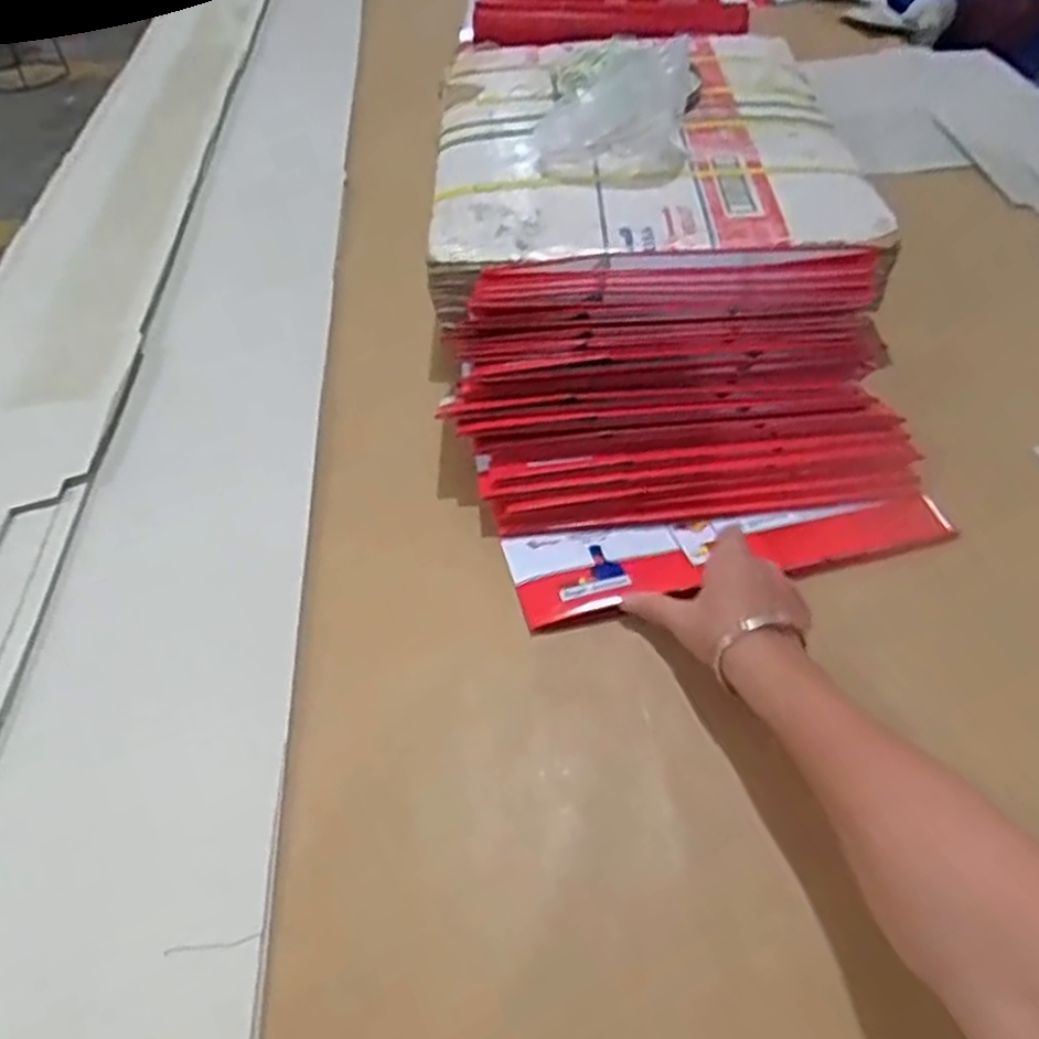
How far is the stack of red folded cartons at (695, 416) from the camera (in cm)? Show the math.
Edge pixels: (437, 416), (873, 320)
True size: about 38.9 cm
Size in pixels = sqrt((873 - 437)^2 + (416 - 320)^2) = 446 px
Focal length: about 850 px
Distance = focal length * true size / size in pixels = 850 * 38.9 / 446 = 74.1 cm
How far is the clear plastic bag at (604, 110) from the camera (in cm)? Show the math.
Edge pixels: (530, 144), (684, 145)
True size: about 15.8 cm
Size in pixels = sqrt((684 - 530)^2 + (145 - 144)^2) = 154 px
Distance = focal length * true size / size in pixels = 850 * 15.8 / 154 = 87.2 cm
